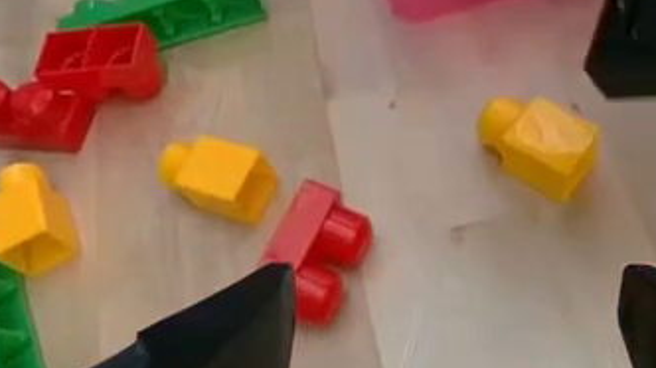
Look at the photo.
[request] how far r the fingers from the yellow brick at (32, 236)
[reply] 29.5 cm.
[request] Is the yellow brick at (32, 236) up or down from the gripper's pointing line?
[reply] Down.
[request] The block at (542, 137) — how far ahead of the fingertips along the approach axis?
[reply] 19.9 cm.
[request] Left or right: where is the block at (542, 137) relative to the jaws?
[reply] Right.
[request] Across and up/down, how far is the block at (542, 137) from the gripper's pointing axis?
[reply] Right: 5.5 cm and down: 3.4 cm.
